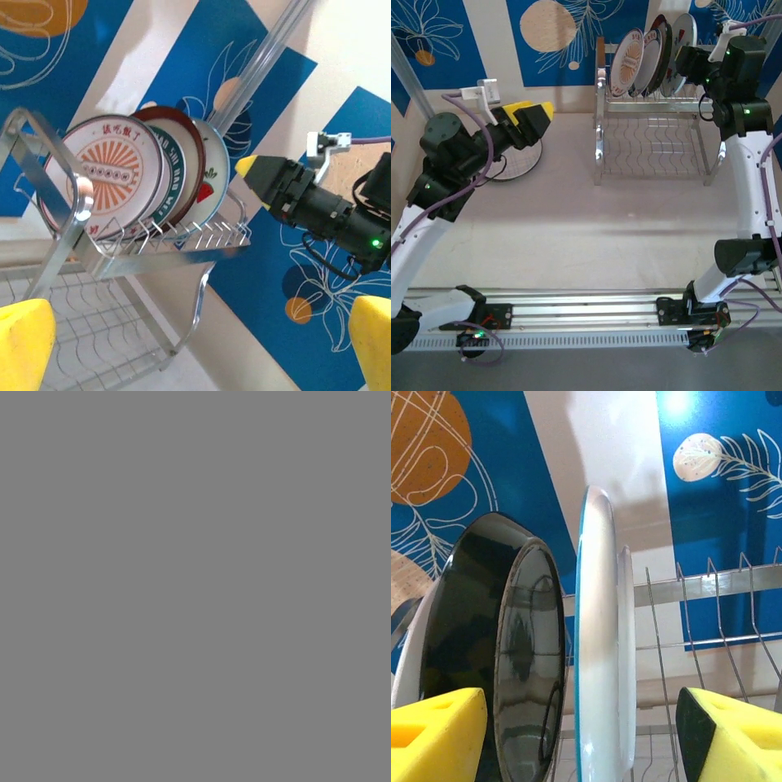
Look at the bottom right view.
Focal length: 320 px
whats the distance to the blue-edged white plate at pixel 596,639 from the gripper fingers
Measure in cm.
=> It's 2.6 cm.
